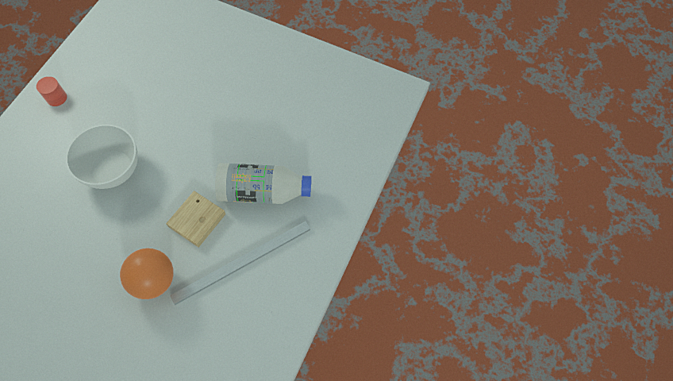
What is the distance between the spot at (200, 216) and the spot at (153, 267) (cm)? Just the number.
11

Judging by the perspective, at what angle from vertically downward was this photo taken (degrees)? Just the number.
24

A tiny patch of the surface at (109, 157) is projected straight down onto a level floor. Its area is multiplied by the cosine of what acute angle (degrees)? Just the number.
0

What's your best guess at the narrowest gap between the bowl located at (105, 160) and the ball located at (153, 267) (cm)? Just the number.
11

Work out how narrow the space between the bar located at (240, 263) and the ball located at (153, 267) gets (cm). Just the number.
1

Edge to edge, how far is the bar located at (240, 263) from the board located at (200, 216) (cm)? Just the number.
4

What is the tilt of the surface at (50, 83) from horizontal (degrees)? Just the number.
0

